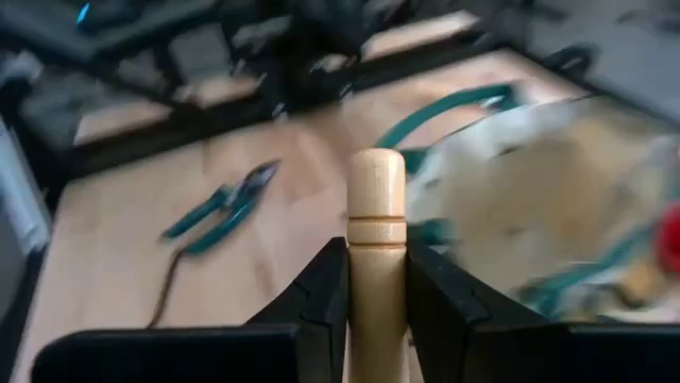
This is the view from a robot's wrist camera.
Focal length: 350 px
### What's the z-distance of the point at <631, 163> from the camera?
0.221 metres

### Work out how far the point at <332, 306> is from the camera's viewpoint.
0.063 metres

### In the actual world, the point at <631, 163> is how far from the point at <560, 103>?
0.063 metres

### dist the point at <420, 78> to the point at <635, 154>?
0.399 metres

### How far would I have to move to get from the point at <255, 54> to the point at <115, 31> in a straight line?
0.622 metres

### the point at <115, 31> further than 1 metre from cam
no

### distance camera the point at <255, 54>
0.326 metres

